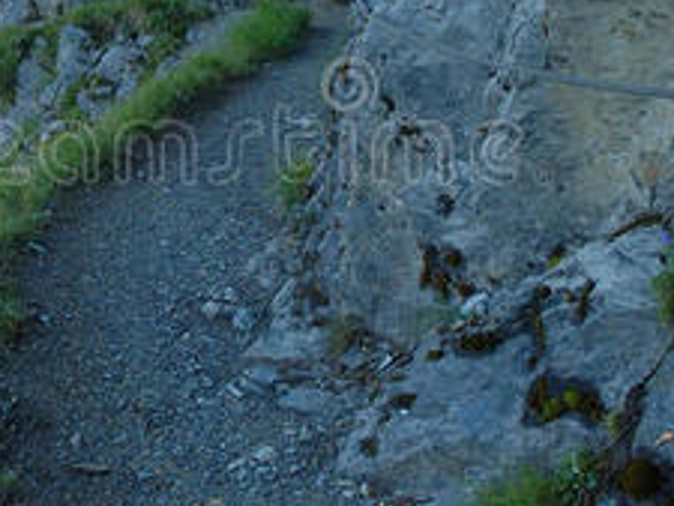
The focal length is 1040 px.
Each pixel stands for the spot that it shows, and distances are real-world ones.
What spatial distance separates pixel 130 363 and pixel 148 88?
262 inches

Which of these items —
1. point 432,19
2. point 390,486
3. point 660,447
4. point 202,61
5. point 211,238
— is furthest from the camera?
point 202,61

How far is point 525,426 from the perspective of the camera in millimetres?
6042

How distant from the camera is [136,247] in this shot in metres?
10.5

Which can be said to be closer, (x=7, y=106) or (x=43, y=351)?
(x=43, y=351)

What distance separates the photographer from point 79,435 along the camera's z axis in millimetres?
7556

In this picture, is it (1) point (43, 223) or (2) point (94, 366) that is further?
(1) point (43, 223)

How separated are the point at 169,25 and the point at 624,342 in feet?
46.0

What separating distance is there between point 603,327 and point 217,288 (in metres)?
4.43

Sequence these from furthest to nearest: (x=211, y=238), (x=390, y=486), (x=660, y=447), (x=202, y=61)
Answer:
(x=202, y=61), (x=211, y=238), (x=390, y=486), (x=660, y=447)

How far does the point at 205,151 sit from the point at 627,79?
23.2ft

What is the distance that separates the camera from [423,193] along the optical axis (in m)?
7.88

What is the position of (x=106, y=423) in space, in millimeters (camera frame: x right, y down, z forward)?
(-1710, 1248, 7700)

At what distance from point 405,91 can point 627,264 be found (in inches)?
103

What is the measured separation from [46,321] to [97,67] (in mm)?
9673

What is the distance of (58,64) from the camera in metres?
18.2

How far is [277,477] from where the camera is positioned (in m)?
6.95

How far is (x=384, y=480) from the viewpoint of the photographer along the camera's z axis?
21.5 ft

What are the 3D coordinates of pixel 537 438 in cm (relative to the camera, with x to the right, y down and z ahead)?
(105, 98, 597)

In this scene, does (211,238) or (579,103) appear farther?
(211,238)

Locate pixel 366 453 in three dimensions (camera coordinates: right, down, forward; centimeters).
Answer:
(16, 123, 675)

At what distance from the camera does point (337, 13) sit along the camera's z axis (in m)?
17.9

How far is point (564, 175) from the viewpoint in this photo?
7019 millimetres
